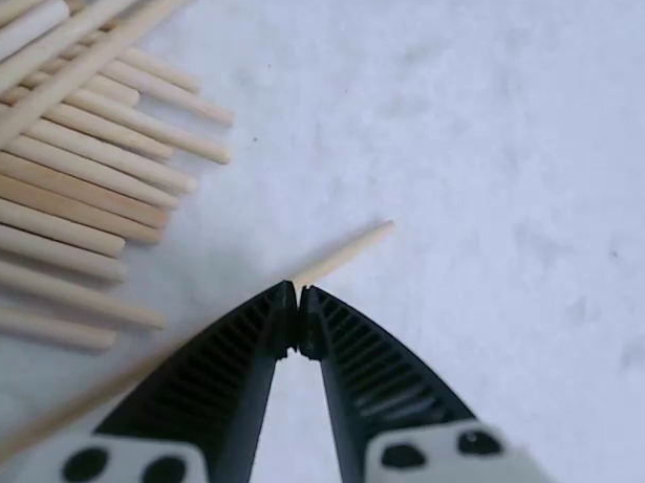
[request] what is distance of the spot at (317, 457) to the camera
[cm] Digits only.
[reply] 14
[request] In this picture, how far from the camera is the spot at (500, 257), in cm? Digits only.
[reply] 16
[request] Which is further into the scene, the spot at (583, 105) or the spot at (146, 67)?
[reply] spot at (583, 105)
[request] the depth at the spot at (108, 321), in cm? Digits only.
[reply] 12
